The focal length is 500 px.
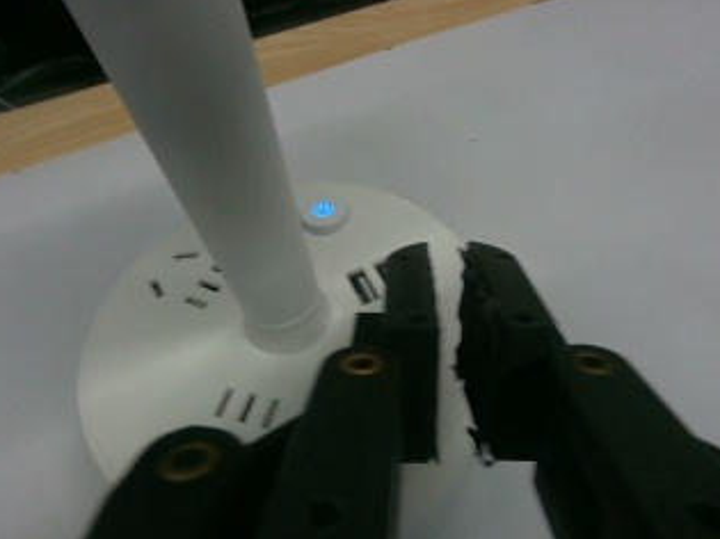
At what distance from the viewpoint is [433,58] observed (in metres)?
0.27

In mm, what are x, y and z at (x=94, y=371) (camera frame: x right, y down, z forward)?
(-71, 27, 138)

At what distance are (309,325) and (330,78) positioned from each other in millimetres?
179

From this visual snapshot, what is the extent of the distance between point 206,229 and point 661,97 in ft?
0.78

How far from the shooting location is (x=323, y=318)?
0.14 metres

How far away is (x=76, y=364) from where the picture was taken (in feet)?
0.57

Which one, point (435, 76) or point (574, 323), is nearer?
point (574, 323)

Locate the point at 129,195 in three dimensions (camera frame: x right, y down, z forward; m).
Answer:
(-0.100, -0.033, 0.225)

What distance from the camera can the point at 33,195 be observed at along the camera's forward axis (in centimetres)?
23.1

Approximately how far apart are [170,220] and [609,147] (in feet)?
0.64

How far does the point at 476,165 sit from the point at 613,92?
0.09 metres

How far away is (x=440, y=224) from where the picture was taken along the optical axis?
15.9cm

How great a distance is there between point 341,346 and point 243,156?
0.06m

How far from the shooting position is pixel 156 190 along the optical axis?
22.5 centimetres

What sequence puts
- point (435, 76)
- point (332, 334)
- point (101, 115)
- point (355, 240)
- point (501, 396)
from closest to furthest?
point (501, 396) → point (332, 334) → point (355, 240) → point (435, 76) → point (101, 115)

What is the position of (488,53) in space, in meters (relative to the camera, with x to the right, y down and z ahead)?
(0.071, -0.120, 0.271)

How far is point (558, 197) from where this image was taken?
0.656 ft

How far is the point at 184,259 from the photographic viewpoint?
160 millimetres

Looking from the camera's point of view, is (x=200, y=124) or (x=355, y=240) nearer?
(x=200, y=124)

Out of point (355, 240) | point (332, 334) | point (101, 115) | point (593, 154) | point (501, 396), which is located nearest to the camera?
point (501, 396)

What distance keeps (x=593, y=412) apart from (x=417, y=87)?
8.91 inches

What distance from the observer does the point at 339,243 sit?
0.515 ft

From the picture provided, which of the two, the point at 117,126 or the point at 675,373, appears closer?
the point at 675,373
